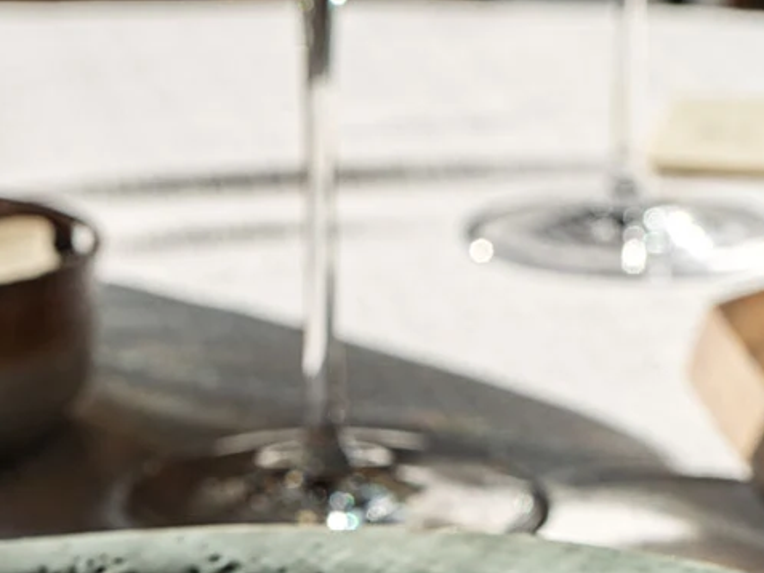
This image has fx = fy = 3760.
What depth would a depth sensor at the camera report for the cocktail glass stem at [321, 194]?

Close to 68.9 cm.

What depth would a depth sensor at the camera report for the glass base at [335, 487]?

Close to 66.8 cm.

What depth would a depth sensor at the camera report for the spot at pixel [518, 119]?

Close to 93.0 cm.

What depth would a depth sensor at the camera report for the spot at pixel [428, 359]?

Close to 75.3 cm.

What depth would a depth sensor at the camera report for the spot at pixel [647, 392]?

Close to 73.1 cm.

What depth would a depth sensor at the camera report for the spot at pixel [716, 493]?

Close to 67.6 cm.

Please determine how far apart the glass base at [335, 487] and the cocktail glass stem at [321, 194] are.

My estimate is 5.8 cm.

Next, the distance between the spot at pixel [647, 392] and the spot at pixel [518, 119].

Roughly 21.3 cm in a straight line.

